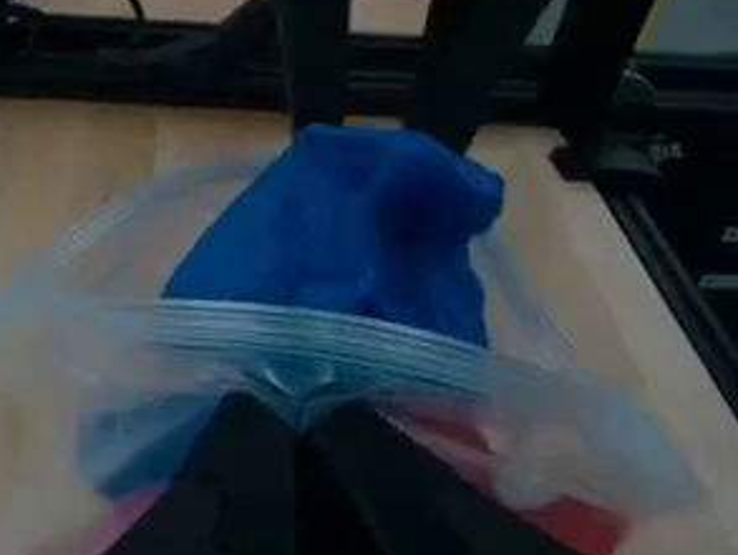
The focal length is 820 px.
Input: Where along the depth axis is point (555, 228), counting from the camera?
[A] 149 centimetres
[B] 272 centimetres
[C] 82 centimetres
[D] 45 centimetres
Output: D
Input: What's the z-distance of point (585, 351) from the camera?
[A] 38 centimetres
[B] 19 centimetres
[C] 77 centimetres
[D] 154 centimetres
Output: A
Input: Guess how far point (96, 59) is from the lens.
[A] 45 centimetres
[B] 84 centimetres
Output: A
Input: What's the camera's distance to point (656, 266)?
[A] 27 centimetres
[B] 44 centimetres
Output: B
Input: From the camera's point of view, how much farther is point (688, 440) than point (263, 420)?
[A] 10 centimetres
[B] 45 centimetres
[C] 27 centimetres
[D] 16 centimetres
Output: C
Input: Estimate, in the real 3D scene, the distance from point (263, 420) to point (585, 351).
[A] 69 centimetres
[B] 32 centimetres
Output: B
